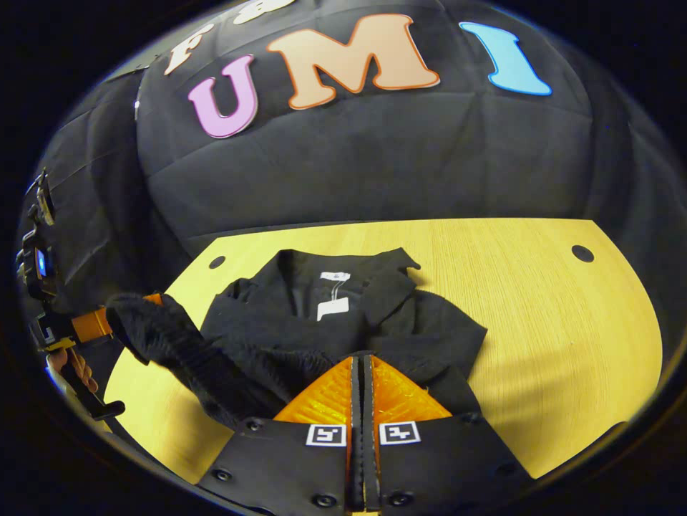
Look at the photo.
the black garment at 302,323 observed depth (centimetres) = 29.1
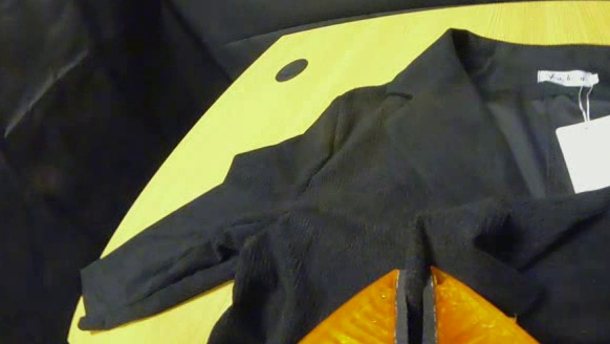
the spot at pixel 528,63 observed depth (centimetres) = 23.4
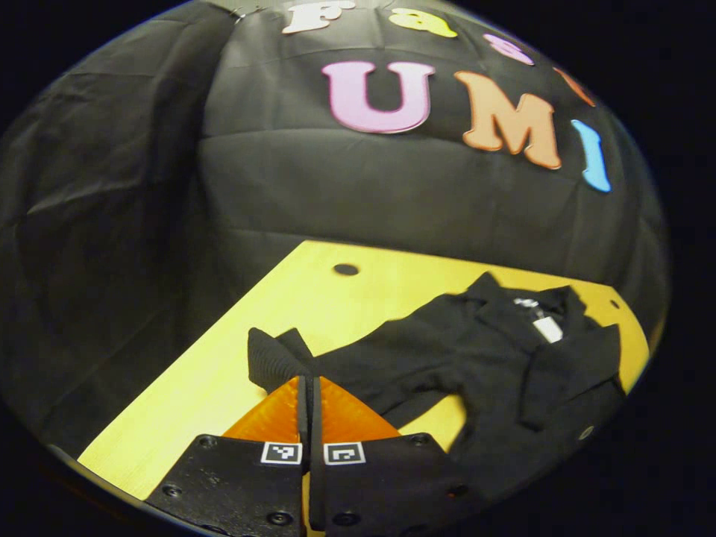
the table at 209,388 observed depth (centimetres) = 15.9
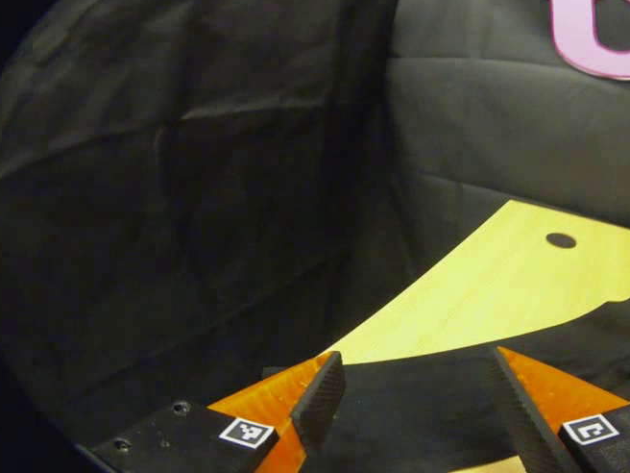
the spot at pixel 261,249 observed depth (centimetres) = 52.6
